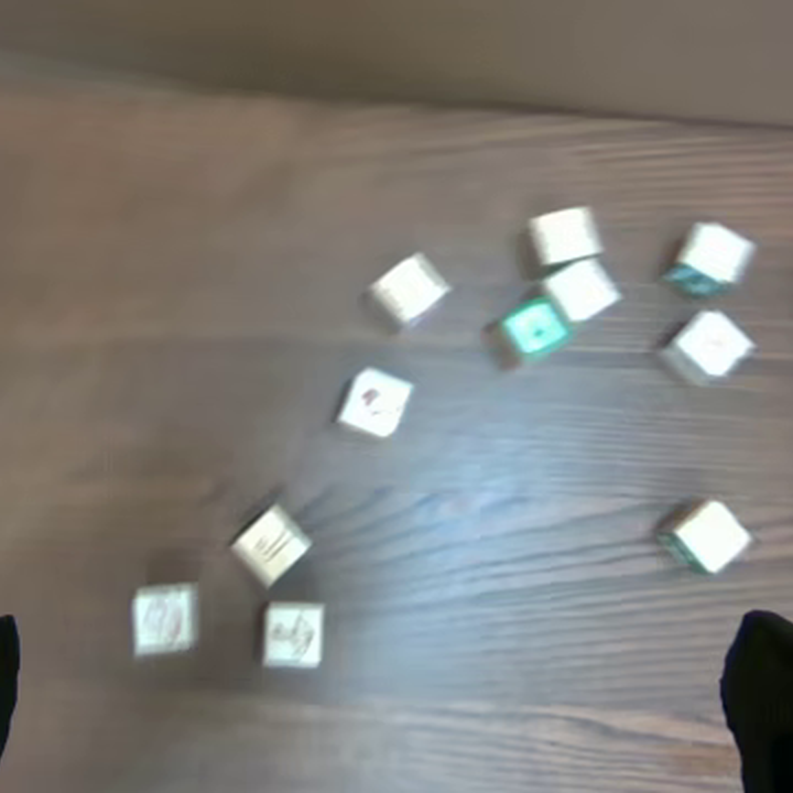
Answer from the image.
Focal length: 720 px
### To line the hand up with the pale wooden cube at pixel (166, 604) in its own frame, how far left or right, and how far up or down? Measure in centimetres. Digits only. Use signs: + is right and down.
[-9.5, 19.7]

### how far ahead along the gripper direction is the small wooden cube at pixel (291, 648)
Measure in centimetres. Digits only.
21.3

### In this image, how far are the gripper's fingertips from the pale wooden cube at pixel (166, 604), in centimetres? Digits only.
31.4

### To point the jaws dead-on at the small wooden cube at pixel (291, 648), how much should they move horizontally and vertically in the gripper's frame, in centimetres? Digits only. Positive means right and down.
[-2.7, 21.6]

